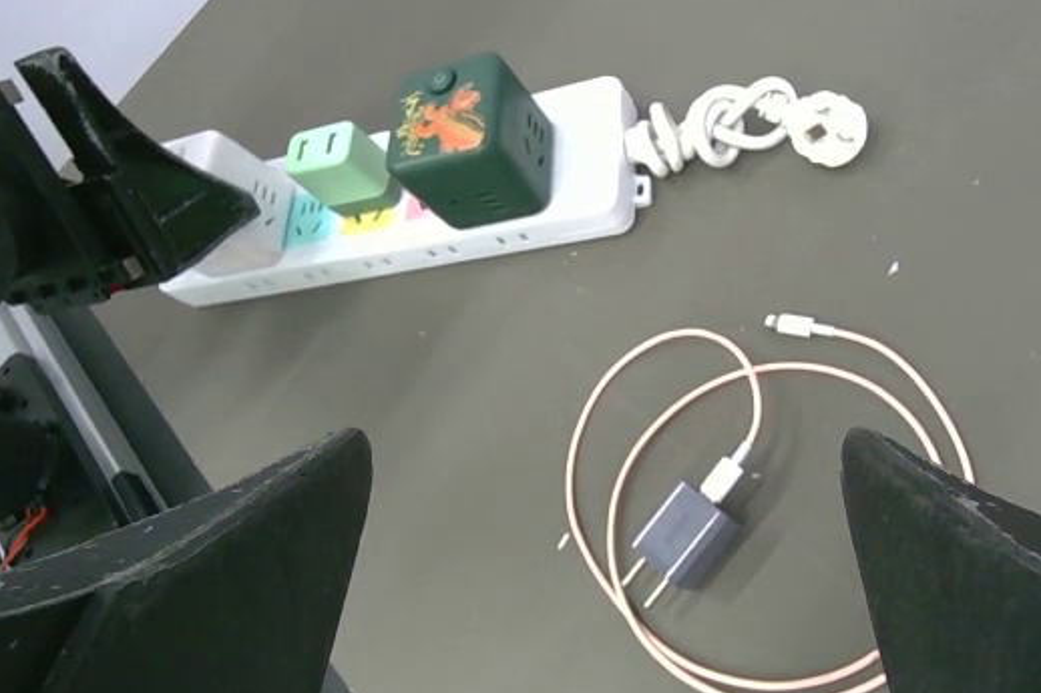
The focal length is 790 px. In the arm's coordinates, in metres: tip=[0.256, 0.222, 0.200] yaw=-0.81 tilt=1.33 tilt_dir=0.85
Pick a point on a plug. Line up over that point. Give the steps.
Plug: at (690, 533)
Going straight down, the gripper lands at: (780, 582)
Gap right in the picture ≈ -0.028 m
Gap up in the picture ≈ 0.017 m
Picture right, in the arm's axes = (cos(yaw), sin(yaw)) = (cos(-0.81), sin(-0.81)) = (0.689, -0.724)
Picture up, in the arm's axes = (-sin(yaw), cos(yaw)) = (0.724, 0.689)
Move = gap right × picture right + gap up × picture up = -0.028 × (0.689, -0.724) + 0.017 × (0.724, 0.689) = (-0.007, 0.032) m
New position = tip + move = (0.256, 0.222) + (-0.007, 0.032) = (0.249, 0.254) m
Distance to move = √((-0.007)² + 0.032²) = 0.033 m
Lined up before the move (within 0.02 m)? 0.033 ≥ 0.02, so no
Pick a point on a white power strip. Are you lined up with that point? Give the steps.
White power strip: at (332, 250)
Going straight down, the gripper lands at: (780, 582)
Gap right in the picture ≈ -0.222 m
Gap up in the picture ≈ 0.182 m
Picture right, in the arm's axes = (cos(yaw), sin(yaw)) = (cos(-0.81), sin(-0.81)) = (0.689, -0.724)
Picture up, in the arm's axes = (-sin(yaw), cos(yaw)) = (0.724, 0.689)
Move = gap right × picture right + gap up × picture up = -0.222 × (0.689, -0.724) + 0.182 × (0.724, 0.689) = (-0.021, 0.286) m
New position = tip + move = (0.256, 0.222) + (-0.021, 0.286) = (0.235, 0.508) m
Distance to move = √((-0.021)² + 0.286²) = 0.287 m
Lined up (within 0.02 m)? 0.287 ≥ 0.02, so no
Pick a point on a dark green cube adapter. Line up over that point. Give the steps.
Dark green cube adapter: at (471, 145)
Going straight down, the gripper lands at: (780, 582)
Gap right in the picture ≈ -0.098 m
Gap up in the picture ≈ 0.169 m
Picture right, in the arm's axes = (cos(yaw), sin(yaw)) = (cos(-0.81), sin(-0.81)) = (0.689, -0.724)
Picture up, in the arm's axes = (-sin(yaw), cos(yaw)) = (0.724, 0.689)
Move = gap right × picture right + gap up × picture up = -0.098 × (0.689, -0.724) + 0.169 × (0.724, 0.689) = (0.055, 0.187) m
New position = tip + move = (0.256, 0.222) + (0.055, 0.187) = (0.311, 0.409) m
Distance to move = √(0.055² + 0.187²) = 0.195 m
Lined up before the move (within 0.02 m)? 0.195 ≥ 0.02, so no
